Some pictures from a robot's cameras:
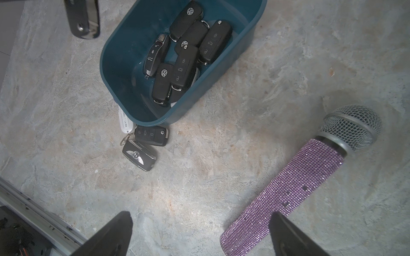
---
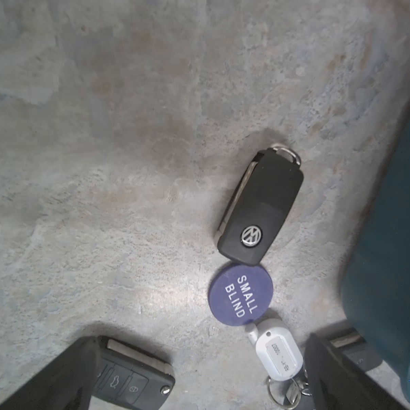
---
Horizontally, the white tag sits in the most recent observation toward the right.
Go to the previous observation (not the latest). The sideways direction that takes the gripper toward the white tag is left.
